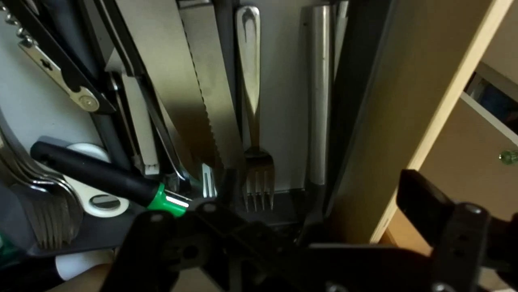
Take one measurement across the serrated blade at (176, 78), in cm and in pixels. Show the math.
True size ≈ 3.5 cm
Edge pixels: (154, 89), (195, 71)
Apparent size = √((195 − 154)² + (89 − 71)²) = 45 px
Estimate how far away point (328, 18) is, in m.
0.220
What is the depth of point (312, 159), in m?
0.279
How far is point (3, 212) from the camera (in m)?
0.275
